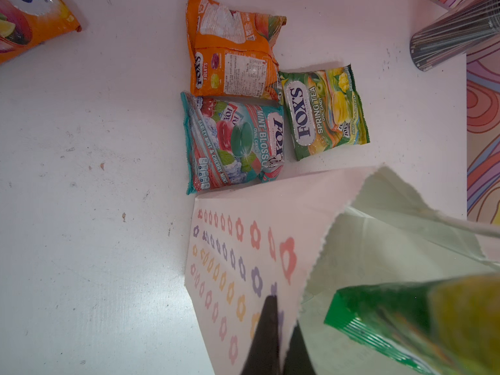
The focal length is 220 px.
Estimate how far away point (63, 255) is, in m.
0.253
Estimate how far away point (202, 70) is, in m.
0.290
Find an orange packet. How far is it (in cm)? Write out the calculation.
Pixel: (231, 39)
Edge pixels: (189, 45), (271, 49)
Size in the image = sqrt((271 - 189)^2 + (49 - 45)^2) = 82 px
Actual size: about 11.1 cm
Depth = focal length * actual size / size in the image = 220 * 11.1 / 82 = 29.8 cm
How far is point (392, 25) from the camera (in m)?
0.475
